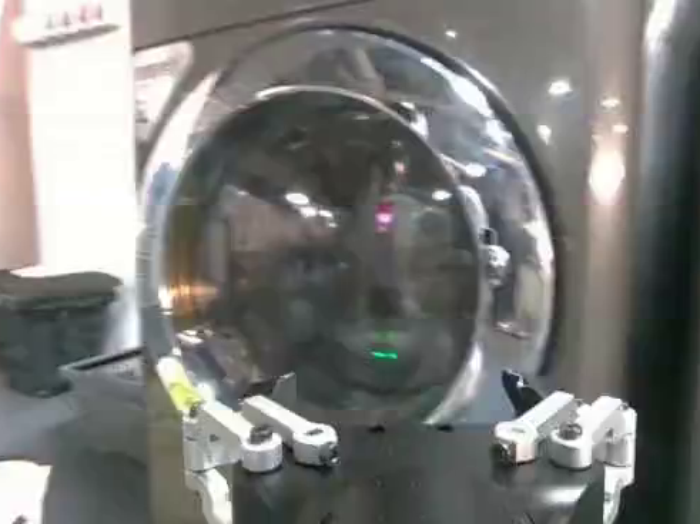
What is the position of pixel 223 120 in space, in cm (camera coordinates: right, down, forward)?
(-15.3, -17.2, 57.6)

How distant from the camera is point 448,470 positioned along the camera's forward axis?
0.15 metres

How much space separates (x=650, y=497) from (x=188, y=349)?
0.57m

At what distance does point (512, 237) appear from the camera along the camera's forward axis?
448 mm

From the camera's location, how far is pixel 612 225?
1.461 ft

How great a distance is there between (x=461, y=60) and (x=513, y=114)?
3.07 inches

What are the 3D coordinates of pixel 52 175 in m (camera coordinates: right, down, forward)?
(-1.285, -0.371, 2.080)

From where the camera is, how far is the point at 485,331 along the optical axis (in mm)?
456

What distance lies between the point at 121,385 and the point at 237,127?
874 mm

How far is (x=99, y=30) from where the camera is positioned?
183.1 cm

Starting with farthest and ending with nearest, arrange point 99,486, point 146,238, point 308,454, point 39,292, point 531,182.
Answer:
1. point 39,292
2. point 99,486
3. point 146,238
4. point 531,182
5. point 308,454

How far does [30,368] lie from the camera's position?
5.365 feet

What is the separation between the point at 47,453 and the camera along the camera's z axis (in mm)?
1318

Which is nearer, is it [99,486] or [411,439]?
[411,439]

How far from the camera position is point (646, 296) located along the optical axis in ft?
1.49

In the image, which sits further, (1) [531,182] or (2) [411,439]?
(1) [531,182]

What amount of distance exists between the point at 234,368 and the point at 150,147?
1.060 ft

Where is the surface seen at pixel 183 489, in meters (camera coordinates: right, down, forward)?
(-0.246, 0.337, 0.695)

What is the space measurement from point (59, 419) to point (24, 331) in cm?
32.7

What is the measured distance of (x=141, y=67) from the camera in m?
0.66

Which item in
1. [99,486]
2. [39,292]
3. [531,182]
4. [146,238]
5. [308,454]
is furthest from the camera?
[39,292]

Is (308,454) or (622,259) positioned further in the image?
(622,259)

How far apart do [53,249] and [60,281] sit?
0.49 metres
